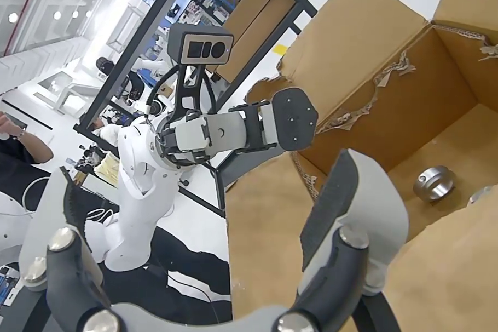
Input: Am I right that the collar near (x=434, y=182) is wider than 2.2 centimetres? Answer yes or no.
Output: yes
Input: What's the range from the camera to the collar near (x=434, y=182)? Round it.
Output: 33 centimetres
